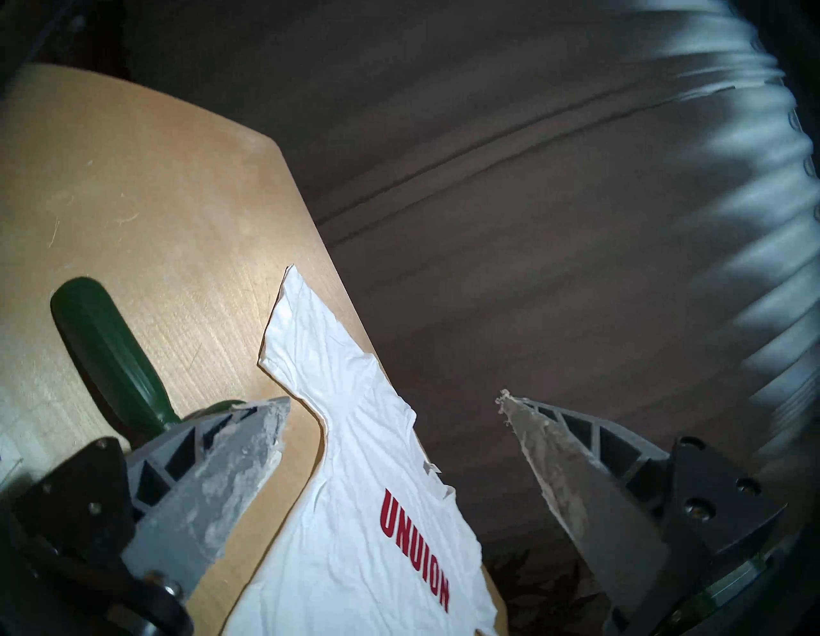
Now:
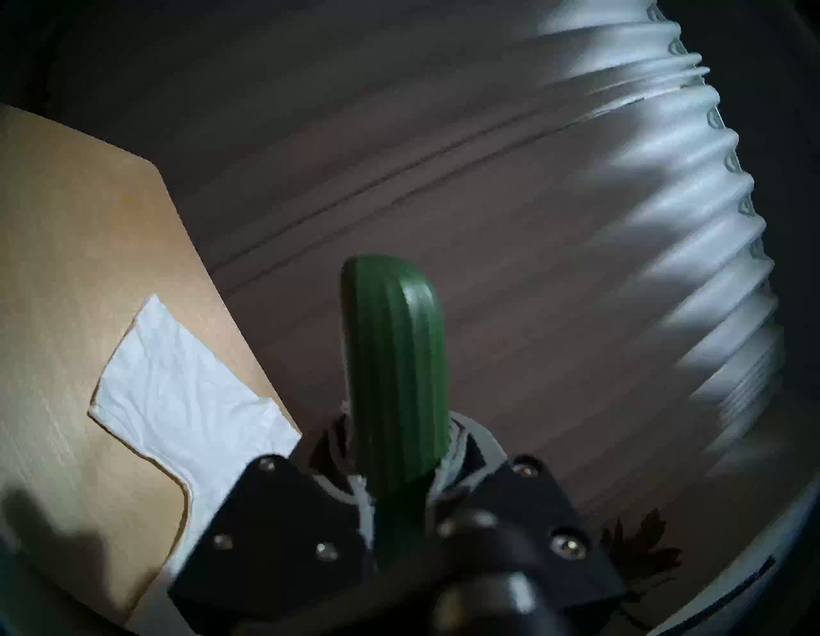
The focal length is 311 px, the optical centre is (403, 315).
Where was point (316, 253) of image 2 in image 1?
[400, 219]
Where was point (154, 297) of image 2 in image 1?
[293, 267]
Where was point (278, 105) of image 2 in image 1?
[370, 72]
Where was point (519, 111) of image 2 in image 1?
[614, 85]
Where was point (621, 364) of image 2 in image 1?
[691, 356]
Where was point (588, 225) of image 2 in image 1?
[676, 209]
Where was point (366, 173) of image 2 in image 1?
[454, 142]
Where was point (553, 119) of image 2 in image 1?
[647, 96]
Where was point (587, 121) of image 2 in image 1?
[680, 102]
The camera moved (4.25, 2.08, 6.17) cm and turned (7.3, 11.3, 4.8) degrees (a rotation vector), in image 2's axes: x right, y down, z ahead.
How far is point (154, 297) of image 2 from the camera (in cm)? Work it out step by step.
Same point in image 1: (293, 267)
Lens distortion: too large to triangulate
Estimated depth ≈ 28.9 cm
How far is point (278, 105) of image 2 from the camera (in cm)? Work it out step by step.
Same point in image 1: (370, 72)
Lens distortion: too large to triangulate
Estimated depth ≈ 89.4 cm
